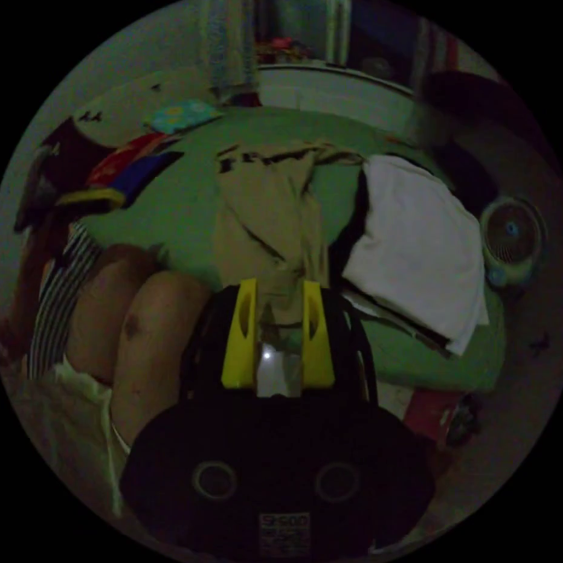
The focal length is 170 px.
(1) Let me know the depth of pixel (365, 156).
Solution: 25.2 in
(2) Could you work out the distance between pixel (380, 167) and pixel (434, 260)?
Solution: 8.9 in
(3) Can you tell how far pixel (428, 318) is from the camera?
Solution: 8.9 in
(4) Do you think pixel (209, 200) or pixel (434, 260) is closer to the camera?
Solution: Pixel (434, 260)
